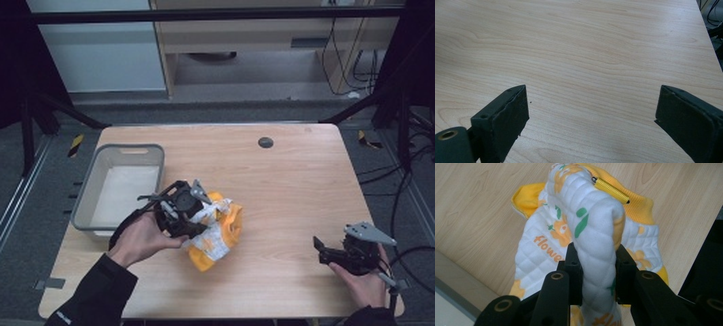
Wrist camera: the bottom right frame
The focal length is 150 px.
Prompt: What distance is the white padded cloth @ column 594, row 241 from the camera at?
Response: about 7.3 centimetres

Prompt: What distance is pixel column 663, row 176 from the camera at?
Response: about 26.0 centimetres

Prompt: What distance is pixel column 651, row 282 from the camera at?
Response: about 6.7 centimetres

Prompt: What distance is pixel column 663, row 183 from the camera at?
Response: about 25.8 centimetres

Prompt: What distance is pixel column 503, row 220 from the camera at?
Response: about 27.0 centimetres

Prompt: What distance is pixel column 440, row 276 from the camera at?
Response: about 19.3 centimetres

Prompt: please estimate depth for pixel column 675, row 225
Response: about 24.6 centimetres

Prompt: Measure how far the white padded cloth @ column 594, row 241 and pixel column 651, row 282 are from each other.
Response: about 3.2 centimetres

